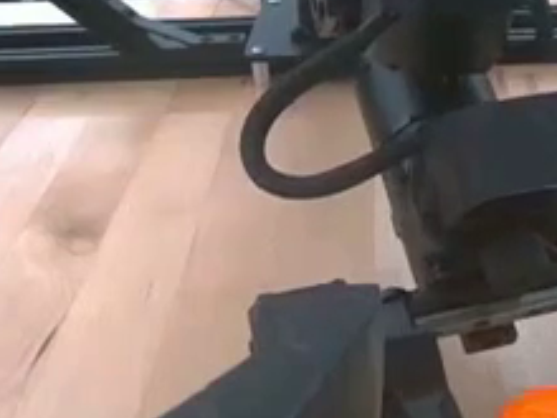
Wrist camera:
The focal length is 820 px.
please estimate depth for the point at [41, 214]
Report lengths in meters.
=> 0.488 m
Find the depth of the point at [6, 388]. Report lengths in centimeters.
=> 37.1 cm
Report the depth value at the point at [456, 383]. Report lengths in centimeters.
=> 33.1 cm
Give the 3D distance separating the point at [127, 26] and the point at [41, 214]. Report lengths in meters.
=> 0.190 m
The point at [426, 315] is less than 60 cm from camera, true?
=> yes
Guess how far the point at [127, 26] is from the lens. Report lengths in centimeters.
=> 62.2 cm
